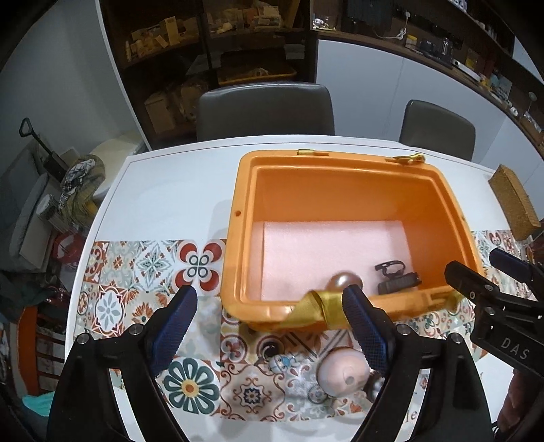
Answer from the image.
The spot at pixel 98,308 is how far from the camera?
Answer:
About 28.4 cm.
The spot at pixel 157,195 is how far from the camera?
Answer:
About 41.7 cm.
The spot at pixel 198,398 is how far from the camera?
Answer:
About 21.7 cm.
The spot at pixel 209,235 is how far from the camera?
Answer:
About 35.7 cm.
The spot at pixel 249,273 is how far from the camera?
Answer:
About 19.2 cm.
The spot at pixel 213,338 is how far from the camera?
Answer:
About 26.8 cm.
